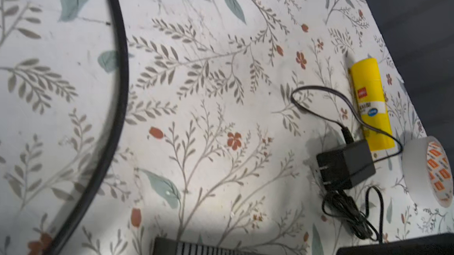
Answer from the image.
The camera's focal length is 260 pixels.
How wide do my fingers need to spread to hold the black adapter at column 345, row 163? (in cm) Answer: 3.4 cm.
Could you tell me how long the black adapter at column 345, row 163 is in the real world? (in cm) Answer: 5.3 cm.
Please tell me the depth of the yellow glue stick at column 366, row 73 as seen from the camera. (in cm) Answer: 29.2 cm.
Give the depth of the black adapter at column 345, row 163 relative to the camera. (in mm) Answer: 230 mm.
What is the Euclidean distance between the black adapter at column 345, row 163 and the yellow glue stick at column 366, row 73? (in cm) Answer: 12.8 cm.
